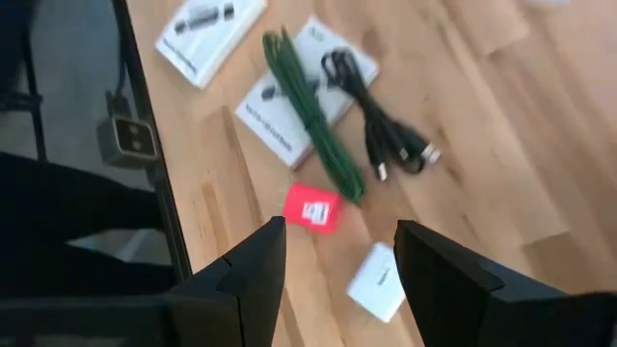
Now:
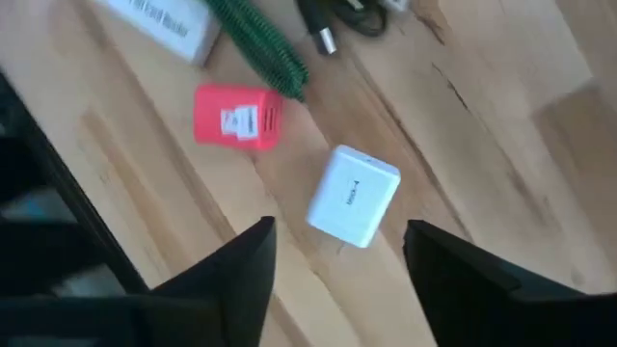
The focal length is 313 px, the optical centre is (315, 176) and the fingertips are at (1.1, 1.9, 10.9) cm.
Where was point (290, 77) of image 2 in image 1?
[354, 190]
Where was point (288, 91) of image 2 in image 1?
[351, 198]
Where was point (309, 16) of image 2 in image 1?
[373, 153]
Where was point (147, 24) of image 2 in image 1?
[267, 139]
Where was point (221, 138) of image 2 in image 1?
[300, 220]
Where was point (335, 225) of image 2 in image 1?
[367, 298]
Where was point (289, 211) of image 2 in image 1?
[333, 283]
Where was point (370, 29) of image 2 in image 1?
[411, 169]
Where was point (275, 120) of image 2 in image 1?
[336, 215]
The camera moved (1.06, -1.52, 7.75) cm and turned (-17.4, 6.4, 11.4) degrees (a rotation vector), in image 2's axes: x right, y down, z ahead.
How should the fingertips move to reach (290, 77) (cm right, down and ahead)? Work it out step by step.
In image 1: (354, 190)
Lens distortion: small
Corrected for the turn = (354, 190) rotated by (17.4, -6.4, -11.4) degrees = (312, 89)
Shift in x = 312 - 290 = 22 px
Pixels from centre = 312 - 315 = -3 px
Depth = (focal length × move right - pixels from centre × move ahead) / shift = (313 × 1.06 - (-3) × 7.75) / 22 = (331.78 - (-23.25)) / 22 = 355.03 / 22 = 16.1 cm
Right of the camera = (x - centre x) × depth / focal length = (290 - 315) × 16.1 / 313 = -1.3 cm
Down from the camera = (y - centre y) × depth / focal length = (77 - 176) × 16.1 / 313 = -5.1 cm
From the fingertips = (right, down, depth) - fingertips = (-1.3, -5.1, 16.1) - (1.1, 1.9, 10.9) = (-2.4, -7.0, 5.2) cm
Between the fingers? no
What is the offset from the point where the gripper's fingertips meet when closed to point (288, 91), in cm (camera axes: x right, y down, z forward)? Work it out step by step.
In image 1: (351, 198)
Lens distortion: small
Corrected for the turn = (351, 198) rotated by (17.4, -6.4, -11.4) degrees = (310, 98)
Shift in x = 310 - 288 = 22 px
Pixels from centre = 310 - 315 = -5 px
Depth = (focal length × move right - pixels from centre × move ahead) / shift = (313 × 1.06 - (-5) × 7.75) / 22 = (331.78 - (-38.75)) / 22 = 370.53 / 22 = 16.8 cm
Right of the camera = (x - centre x) × depth / focal length = (288 - 315) × 16.8 / 313 = -1.4 cm
Down from the camera = (y - centre y) × depth / focal length = (91 - 176) × 16.8 / 313 = -4.6 cm
From the fingertips = (right, down, depth) - fingertips = (-1.4, -4.6, 16.8) - (1.1, 1.9, 10.9) = (-2.5, -6.5, 5.9) cm
Between the fingers? no
